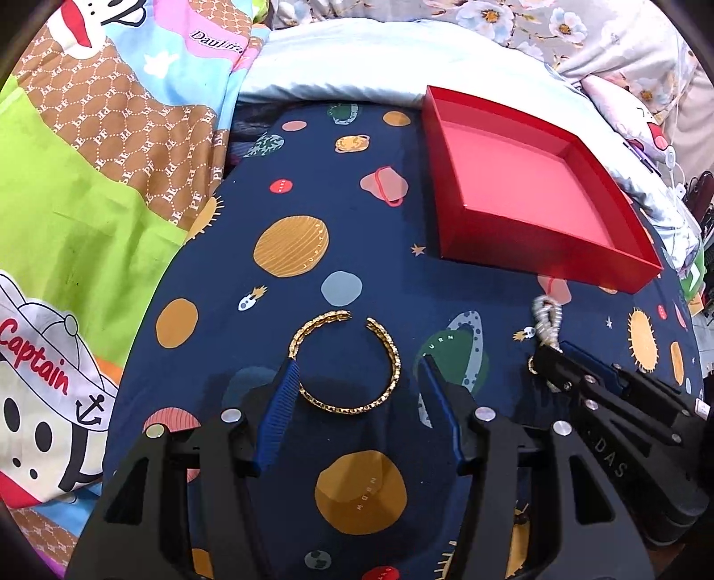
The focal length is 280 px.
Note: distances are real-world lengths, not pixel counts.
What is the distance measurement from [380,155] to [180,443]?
267 millimetres

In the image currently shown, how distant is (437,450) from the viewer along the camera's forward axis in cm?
12.2

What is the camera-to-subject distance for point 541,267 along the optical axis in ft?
0.56

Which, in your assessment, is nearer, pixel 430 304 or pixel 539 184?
pixel 430 304

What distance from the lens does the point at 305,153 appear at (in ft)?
0.80

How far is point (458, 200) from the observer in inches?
5.87

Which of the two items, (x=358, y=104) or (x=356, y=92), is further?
(x=358, y=104)

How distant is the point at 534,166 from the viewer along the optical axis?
0.869ft

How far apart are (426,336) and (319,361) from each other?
0.06 metres

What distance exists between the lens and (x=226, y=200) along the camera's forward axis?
0.678 ft

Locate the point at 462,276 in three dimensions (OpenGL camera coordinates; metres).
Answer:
(0.071, 0.009, -0.176)

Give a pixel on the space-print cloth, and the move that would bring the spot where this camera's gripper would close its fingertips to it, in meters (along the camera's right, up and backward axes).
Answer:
(357,214), offset (0.001, 0.091, -0.069)

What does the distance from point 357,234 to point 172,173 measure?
21.9 centimetres

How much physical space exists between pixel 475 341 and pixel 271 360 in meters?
0.12

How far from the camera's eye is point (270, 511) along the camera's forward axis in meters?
0.10

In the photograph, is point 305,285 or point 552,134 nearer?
point 305,285

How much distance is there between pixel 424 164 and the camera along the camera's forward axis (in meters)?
0.24

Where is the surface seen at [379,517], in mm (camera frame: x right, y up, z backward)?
(11, -114, -103)
